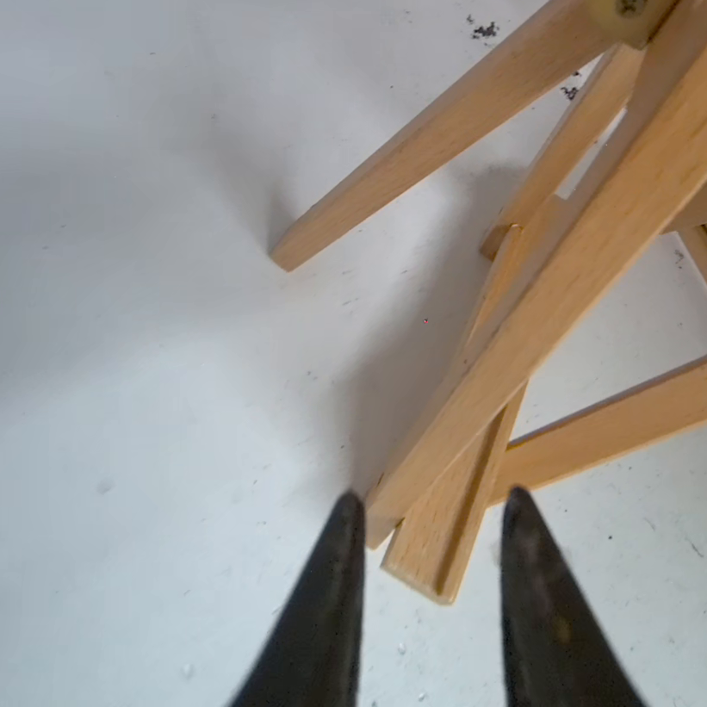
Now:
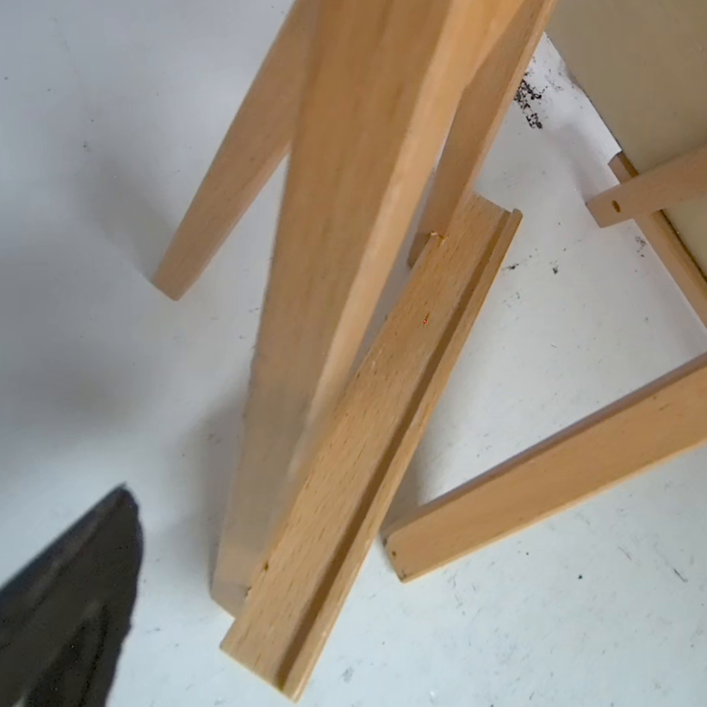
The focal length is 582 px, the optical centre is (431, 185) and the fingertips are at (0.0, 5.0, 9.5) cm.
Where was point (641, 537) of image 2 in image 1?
[664, 513]
